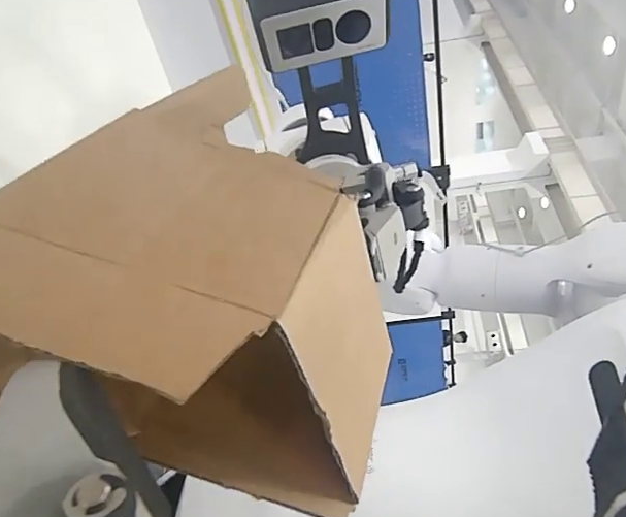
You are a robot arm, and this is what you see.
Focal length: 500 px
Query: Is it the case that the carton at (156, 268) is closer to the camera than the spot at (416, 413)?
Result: yes
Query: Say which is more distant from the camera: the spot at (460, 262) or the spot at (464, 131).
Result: the spot at (464, 131)
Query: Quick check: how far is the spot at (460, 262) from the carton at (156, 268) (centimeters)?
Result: approx. 46 centimeters
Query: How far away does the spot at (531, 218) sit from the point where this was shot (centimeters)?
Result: approx. 587 centimeters
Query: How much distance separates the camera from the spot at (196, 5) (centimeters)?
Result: approx. 260 centimeters
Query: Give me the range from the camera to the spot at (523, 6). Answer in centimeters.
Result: approx. 685 centimeters
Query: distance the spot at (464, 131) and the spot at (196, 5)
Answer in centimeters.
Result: approx. 423 centimeters
